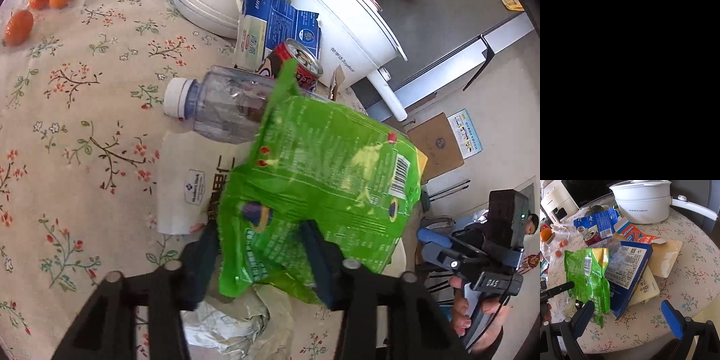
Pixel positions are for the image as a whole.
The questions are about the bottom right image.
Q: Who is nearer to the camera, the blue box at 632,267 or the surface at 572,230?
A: blue box at 632,267
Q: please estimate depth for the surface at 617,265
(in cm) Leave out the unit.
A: 19.3
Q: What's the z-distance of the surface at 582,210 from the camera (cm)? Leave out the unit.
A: 38.9
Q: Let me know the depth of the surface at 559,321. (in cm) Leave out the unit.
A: 21.4
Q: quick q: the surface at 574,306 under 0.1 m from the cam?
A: no
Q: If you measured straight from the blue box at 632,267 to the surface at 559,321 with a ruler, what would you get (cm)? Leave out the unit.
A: 33.5
